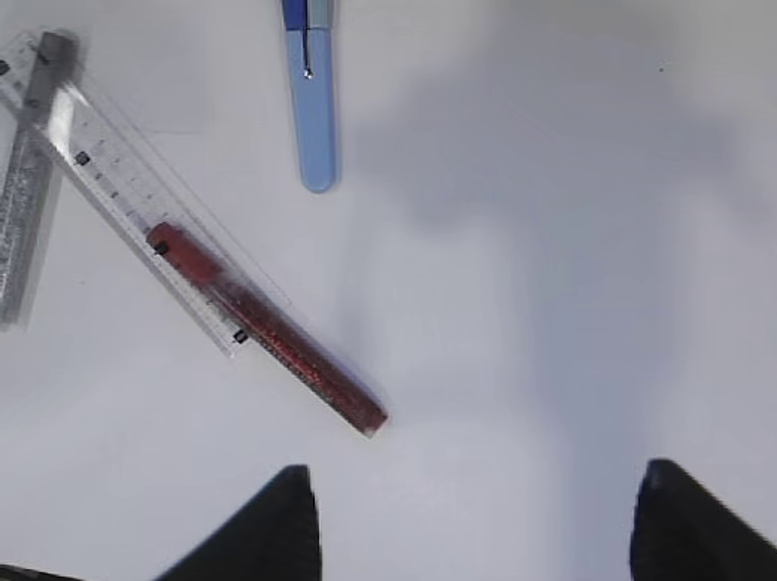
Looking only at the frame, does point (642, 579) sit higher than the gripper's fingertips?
no

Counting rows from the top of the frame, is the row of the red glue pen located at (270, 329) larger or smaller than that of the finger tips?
smaller

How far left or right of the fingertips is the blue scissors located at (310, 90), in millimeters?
left 66

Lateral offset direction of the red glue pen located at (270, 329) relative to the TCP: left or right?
left

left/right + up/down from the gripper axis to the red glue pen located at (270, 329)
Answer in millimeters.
left 85, then down 60

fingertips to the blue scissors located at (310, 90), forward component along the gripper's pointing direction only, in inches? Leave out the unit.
9.2

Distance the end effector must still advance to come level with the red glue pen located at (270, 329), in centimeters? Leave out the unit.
19.5

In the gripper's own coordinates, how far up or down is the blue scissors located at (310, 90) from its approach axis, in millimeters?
up 36

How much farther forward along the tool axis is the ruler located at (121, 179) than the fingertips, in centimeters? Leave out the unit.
22.6

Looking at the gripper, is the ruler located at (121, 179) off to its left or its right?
left

